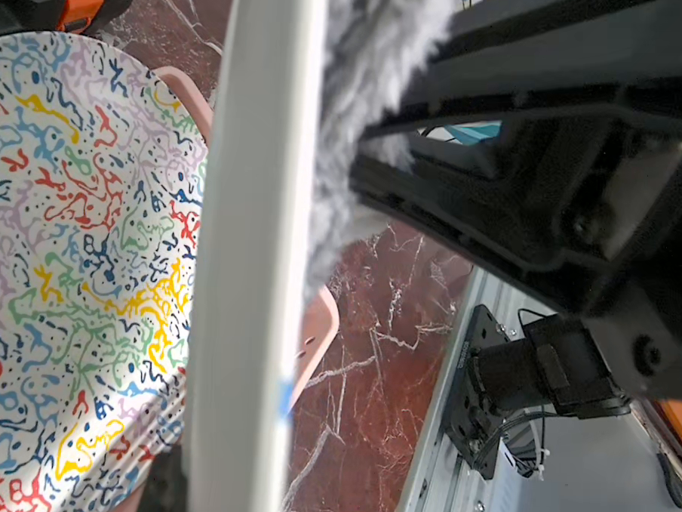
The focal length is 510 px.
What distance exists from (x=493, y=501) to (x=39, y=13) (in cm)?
59.1

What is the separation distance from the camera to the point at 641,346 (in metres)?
0.13

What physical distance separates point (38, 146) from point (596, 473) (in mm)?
784

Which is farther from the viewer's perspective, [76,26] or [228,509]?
[76,26]

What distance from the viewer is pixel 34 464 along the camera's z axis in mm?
247

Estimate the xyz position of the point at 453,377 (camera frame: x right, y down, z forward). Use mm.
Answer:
(110, 119, 630)

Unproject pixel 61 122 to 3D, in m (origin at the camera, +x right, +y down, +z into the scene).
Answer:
(-0.154, -0.068, 0.249)

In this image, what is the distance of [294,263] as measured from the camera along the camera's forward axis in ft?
0.20

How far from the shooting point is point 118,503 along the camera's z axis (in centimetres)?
29.2

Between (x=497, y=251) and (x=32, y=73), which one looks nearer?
(x=497, y=251)

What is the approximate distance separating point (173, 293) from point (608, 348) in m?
0.26

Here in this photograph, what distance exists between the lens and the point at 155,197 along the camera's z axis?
0.32 m

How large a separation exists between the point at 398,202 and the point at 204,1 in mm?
498

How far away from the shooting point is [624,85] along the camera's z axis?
105 mm

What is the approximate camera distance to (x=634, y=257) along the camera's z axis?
12.7cm

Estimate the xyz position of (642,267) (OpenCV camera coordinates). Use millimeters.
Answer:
(60, 1, 130)

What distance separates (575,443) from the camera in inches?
31.06

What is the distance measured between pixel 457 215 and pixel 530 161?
2.5 centimetres

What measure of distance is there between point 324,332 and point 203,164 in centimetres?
13.8

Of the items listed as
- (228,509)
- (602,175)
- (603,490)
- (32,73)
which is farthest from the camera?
(603,490)

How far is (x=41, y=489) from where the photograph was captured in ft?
0.82

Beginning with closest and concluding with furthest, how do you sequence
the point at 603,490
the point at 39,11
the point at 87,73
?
the point at 87,73
the point at 39,11
the point at 603,490
